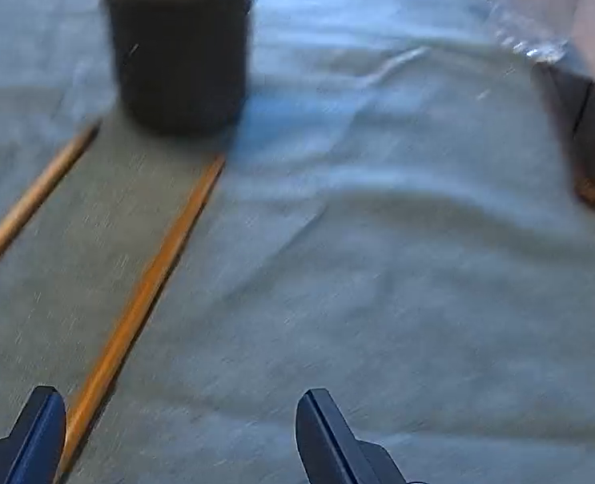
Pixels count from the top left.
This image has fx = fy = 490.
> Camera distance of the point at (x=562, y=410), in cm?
About 18.4 centimetres.
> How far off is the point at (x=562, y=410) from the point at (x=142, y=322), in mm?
About 184 millimetres.
